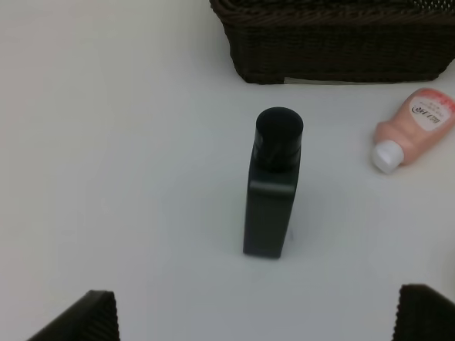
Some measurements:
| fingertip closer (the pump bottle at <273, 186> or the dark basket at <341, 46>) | pump bottle |
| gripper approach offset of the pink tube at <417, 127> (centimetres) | 35 |
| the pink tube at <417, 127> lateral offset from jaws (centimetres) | 17 right |
